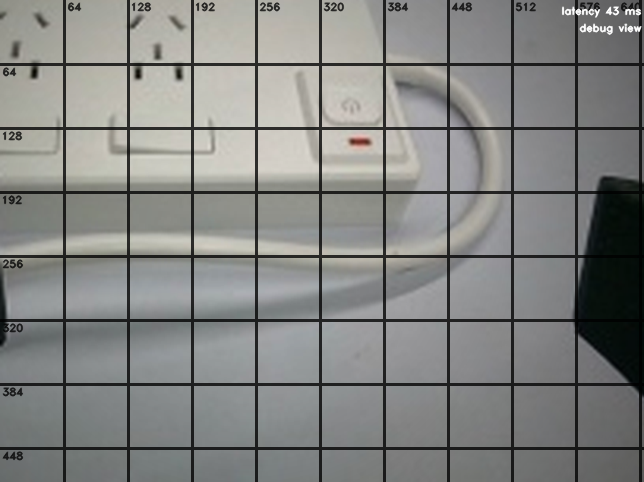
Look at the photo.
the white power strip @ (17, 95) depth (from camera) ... 19.1 centimetres.
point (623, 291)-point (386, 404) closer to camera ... Point (623, 291).
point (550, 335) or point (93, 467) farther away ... Point (550, 335).
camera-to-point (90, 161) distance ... 18.4 centimetres.
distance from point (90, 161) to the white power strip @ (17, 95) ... 3.3 centimetres.
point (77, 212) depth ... 18.9 centimetres.
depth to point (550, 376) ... 20.6 centimetres.
